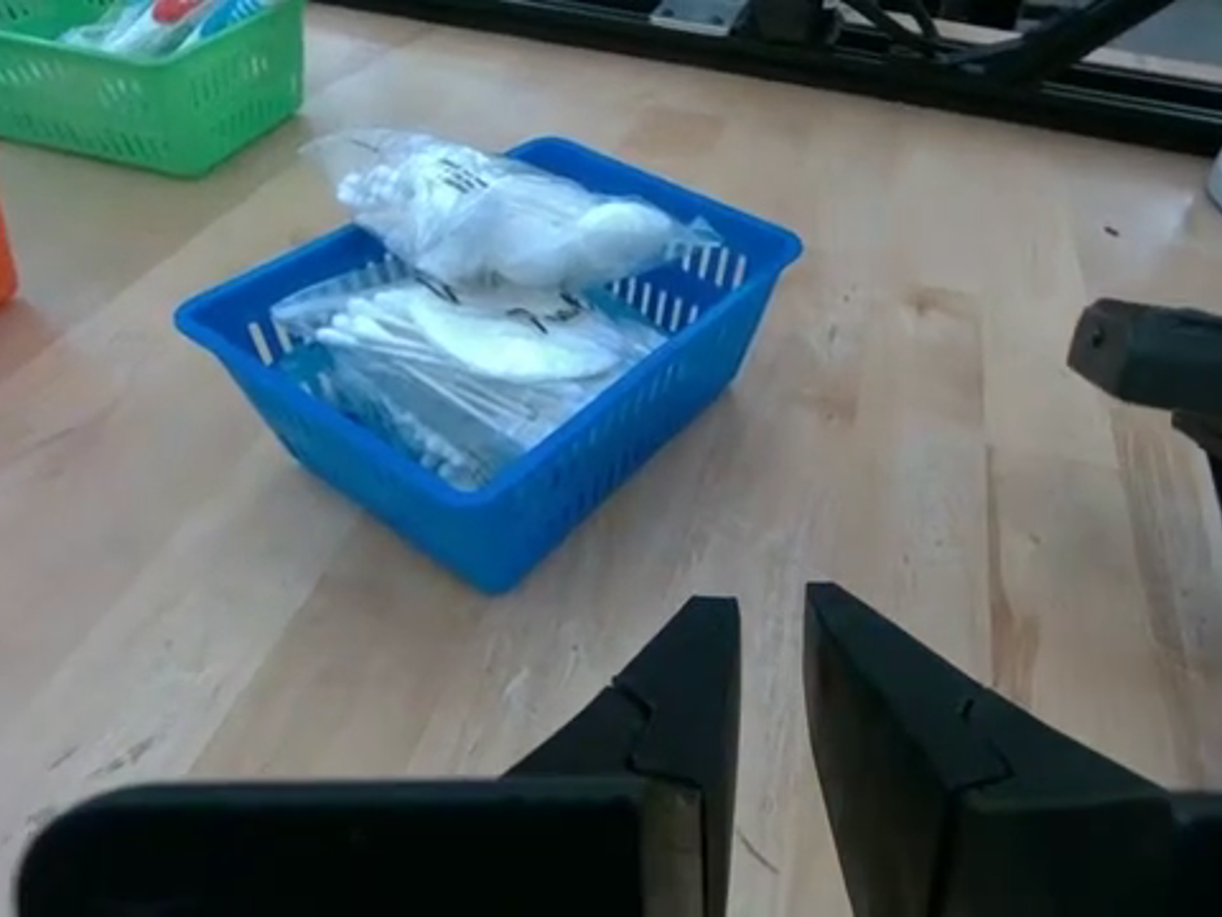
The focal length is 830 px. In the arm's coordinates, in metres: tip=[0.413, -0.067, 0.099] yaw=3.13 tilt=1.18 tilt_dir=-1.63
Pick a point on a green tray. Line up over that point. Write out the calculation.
Green tray: at (164, 113)
Going straight down, the gripper lands at: (682, 897)
Gap right in the image ≈ -0.225 m
Gap up in the image ≈ 0.285 m
Image right, in the arm's axes = (cos(yaw), sin(yaw)) = (cos(3.13), sin(3.13)) = (-1.000, 0.012)
Image up, in the arm's axes = (-sin(yaw), cos(yaw)) = (-0.012, -1.000)
Move = gap right × image right + gap up × image up = -0.225 × (-1.000, 0.012) + 0.285 × (-0.012, -1.000) = (0.222, -0.288) m
Goal = tip + move = (0.413, -0.067) + (0.222, -0.288) = (0.635, -0.355) m
Length of the move = √(0.222² + (-0.288)²) = 0.364 m
Lined up before the move (within 0.02 m)? 0.364 ≥ 0.02, so no
